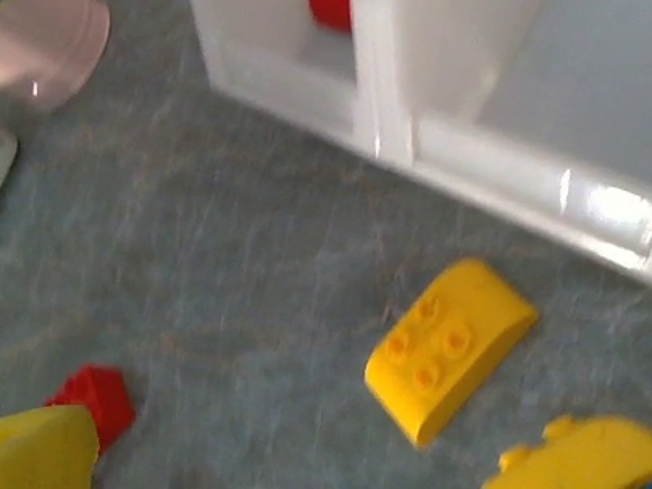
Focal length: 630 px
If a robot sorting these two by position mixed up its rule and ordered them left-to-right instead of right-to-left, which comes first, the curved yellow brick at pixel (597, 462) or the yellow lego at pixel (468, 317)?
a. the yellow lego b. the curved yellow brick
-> a
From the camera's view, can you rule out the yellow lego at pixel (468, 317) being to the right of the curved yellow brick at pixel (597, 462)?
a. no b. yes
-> b
